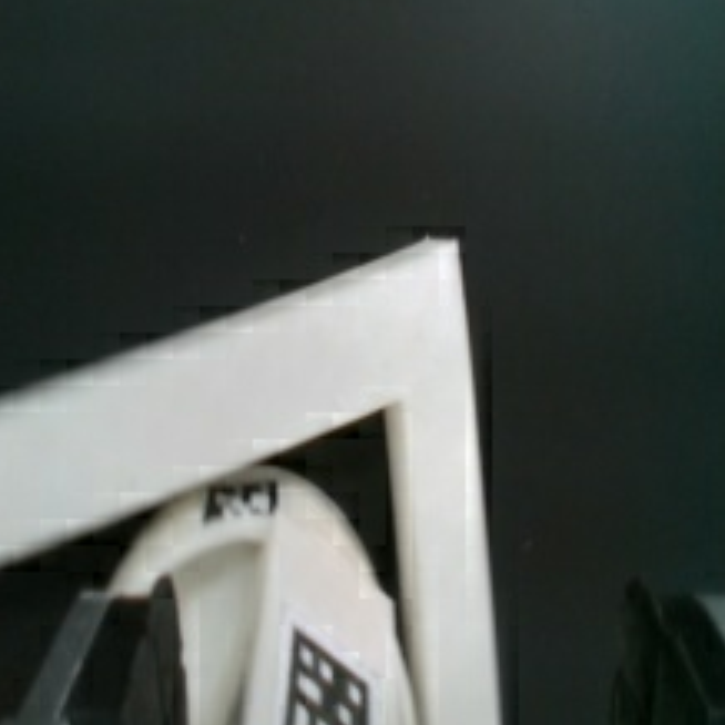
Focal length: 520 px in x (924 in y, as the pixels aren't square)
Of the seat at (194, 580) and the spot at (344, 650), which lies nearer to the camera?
the spot at (344, 650)
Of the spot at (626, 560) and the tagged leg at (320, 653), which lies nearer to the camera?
the tagged leg at (320, 653)
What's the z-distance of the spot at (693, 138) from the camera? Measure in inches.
7.3 inches
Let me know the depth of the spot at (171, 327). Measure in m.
0.161 meters
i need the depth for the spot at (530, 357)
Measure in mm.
182 millimeters
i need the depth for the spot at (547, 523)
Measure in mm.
189 millimeters
